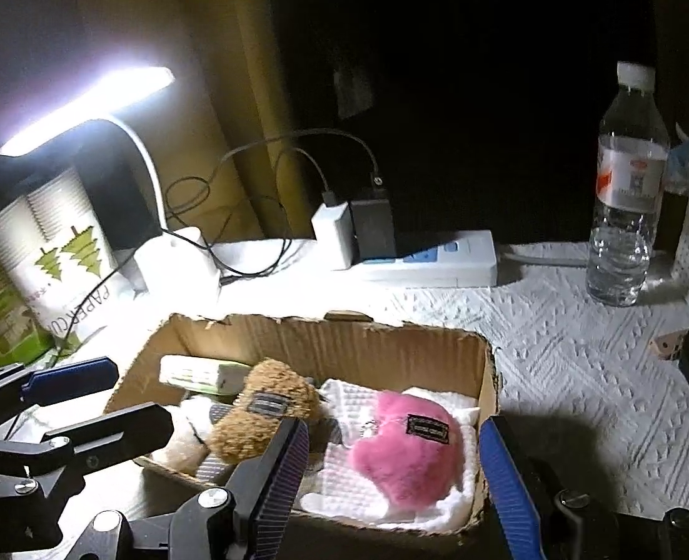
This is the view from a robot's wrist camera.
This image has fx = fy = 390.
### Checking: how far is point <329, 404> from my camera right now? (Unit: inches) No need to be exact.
9 in

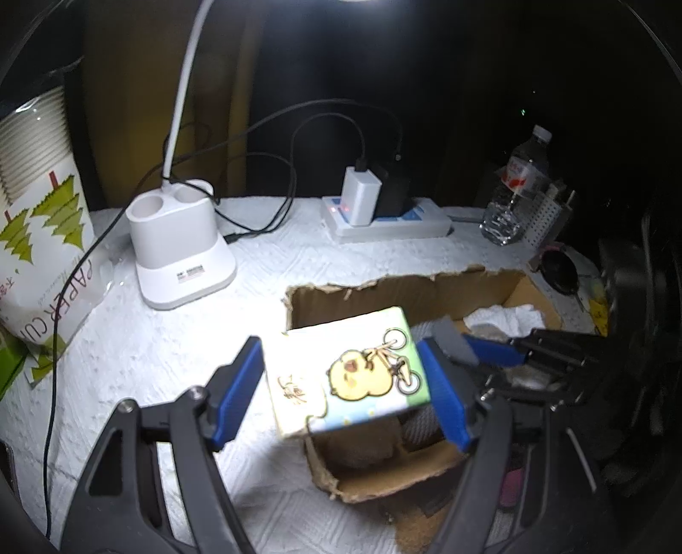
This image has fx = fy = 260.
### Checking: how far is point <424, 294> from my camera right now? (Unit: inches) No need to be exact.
8 in

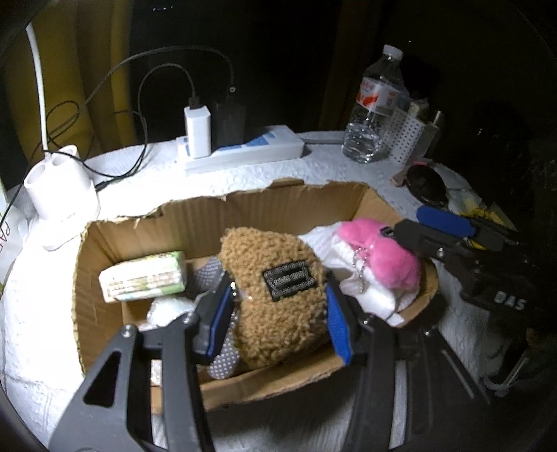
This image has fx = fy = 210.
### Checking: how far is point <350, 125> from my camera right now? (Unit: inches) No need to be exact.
13 in

